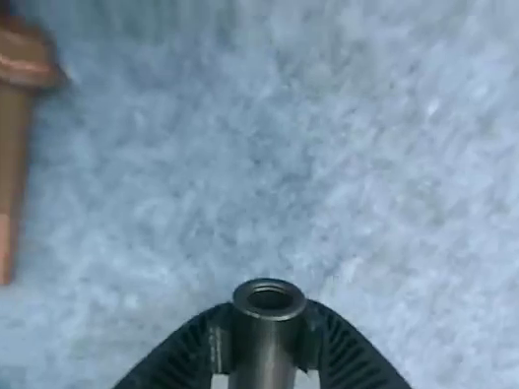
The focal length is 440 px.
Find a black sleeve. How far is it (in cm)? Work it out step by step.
Position in the image: (264, 348)
Endpoints: (230, 347), (299, 354)
Span in the image = sqrt((299 - 230)^2 + (354 - 347)^2) = 69 px
Actual span: about 1.8 cm
Distance = focal length * actual span / span in the image = 440 * 1.8 / 69 = 11.5 cm
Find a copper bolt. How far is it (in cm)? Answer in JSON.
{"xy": [13, 148], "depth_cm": 11.6}
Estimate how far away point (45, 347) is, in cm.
15.2
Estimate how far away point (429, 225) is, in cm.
12.8
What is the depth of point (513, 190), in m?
0.122
